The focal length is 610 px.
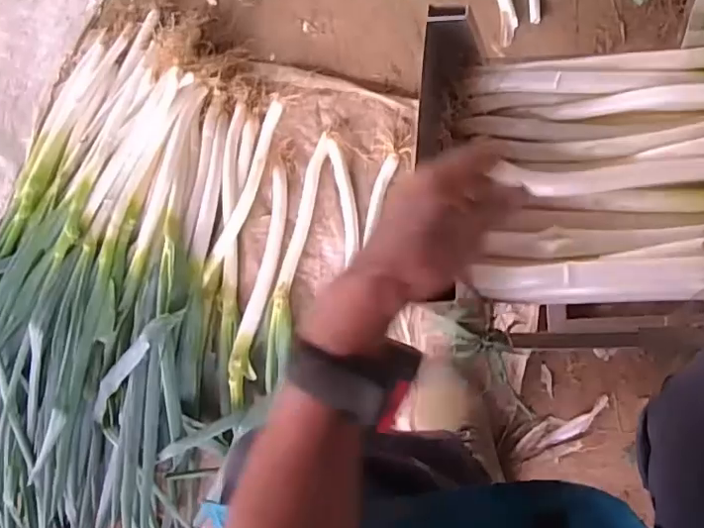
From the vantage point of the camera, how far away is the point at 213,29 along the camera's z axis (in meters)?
1.113

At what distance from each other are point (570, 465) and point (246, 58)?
86.2 cm

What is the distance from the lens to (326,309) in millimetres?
347

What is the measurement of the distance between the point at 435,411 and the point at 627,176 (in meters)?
0.408

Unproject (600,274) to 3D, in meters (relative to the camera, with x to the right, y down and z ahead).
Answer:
(0.208, 0.011, 0.483)

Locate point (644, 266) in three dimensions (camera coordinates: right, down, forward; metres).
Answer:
(0.244, 0.005, 0.471)

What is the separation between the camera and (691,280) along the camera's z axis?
463 millimetres

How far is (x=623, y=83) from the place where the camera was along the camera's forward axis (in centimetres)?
54.4

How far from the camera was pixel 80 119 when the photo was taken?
1127 millimetres

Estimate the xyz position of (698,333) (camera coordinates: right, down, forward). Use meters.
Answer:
(0.345, 0.079, 0.546)

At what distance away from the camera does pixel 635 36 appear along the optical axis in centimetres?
82.8

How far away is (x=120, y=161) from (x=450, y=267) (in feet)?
2.721

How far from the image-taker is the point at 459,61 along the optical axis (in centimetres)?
60.8

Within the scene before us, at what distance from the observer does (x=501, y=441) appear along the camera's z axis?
792 millimetres

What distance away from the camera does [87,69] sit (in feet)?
3.742
